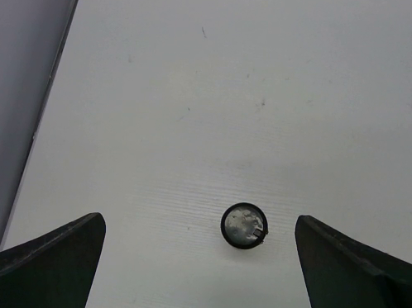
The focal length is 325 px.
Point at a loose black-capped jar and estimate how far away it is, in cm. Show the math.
Location: (244, 227)
Edges: (220, 225), (267, 225)
Size in pixels = 267 - 220 = 47 px
Real size ≈ 4.0 cm
Distance = focal length × real size / size in pixels = 325 × 4.0 / 47 = 27.7 cm
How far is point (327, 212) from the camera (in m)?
0.377
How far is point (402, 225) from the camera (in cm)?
36.9
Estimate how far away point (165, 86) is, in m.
0.427
